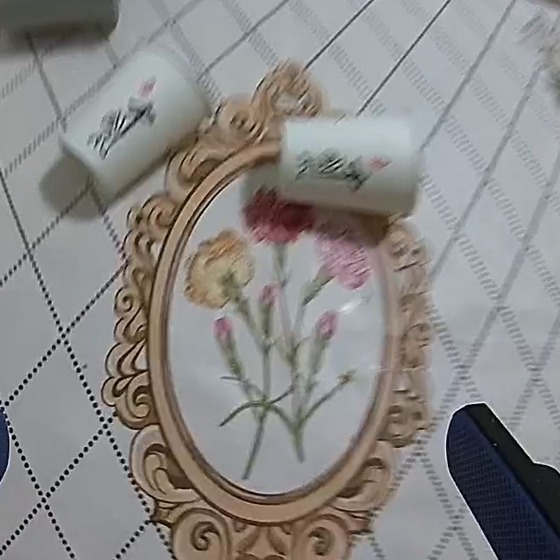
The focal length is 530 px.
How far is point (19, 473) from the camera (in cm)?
29.8
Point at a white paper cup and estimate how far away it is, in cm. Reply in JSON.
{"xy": [333, 162], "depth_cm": 32.5}
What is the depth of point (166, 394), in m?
0.324
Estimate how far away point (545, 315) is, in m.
0.364
